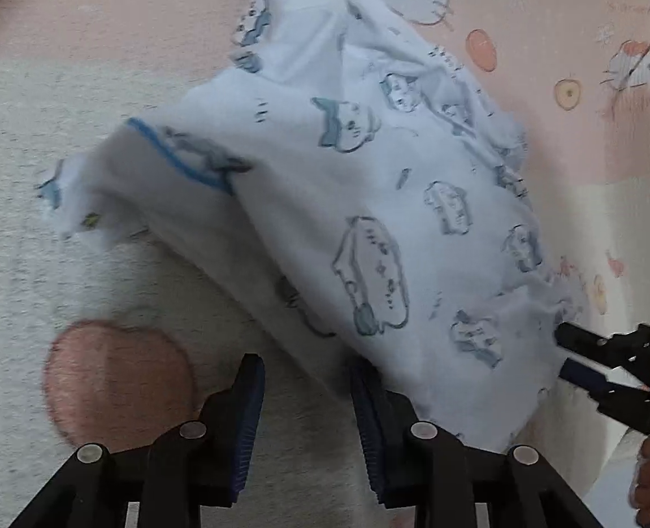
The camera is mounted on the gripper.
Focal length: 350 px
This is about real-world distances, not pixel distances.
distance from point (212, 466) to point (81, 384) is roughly 6.0 cm
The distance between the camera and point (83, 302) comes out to 9.8 cm.
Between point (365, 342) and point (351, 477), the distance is 6.7 cm.
